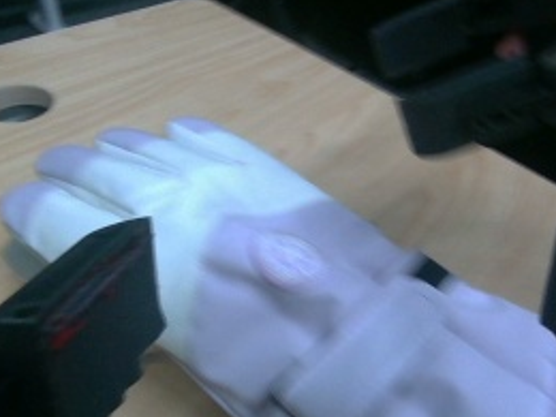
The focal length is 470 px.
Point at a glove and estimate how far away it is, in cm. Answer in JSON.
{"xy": [392, 379], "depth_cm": 16.2}
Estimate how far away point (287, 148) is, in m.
0.350
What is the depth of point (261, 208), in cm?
20.1
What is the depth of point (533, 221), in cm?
33.7
